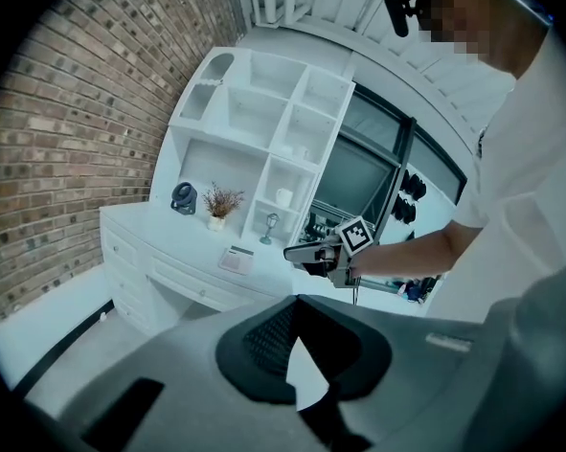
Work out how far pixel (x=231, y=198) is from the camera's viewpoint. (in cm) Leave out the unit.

76.5

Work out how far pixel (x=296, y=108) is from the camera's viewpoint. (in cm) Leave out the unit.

70.6

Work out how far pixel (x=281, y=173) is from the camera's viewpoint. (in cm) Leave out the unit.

96.8

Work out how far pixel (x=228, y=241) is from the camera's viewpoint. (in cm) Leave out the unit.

71.9

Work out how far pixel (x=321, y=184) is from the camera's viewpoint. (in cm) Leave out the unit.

147.9

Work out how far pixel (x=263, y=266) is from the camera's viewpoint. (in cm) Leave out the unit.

62.0

